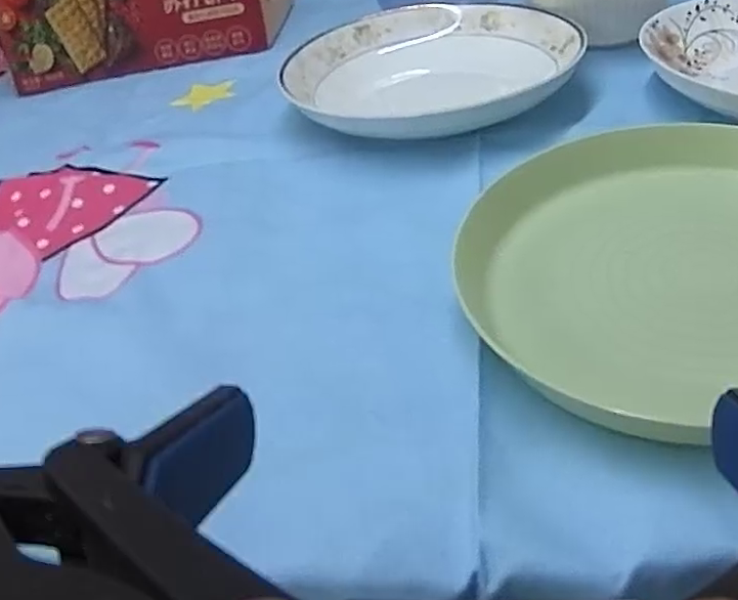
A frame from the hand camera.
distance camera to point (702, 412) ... 21.0 cm
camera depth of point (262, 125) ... 43.1 cm
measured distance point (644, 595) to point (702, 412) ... 6.4 cm
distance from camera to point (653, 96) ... 38.3 cm
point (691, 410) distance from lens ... 21.1 cm
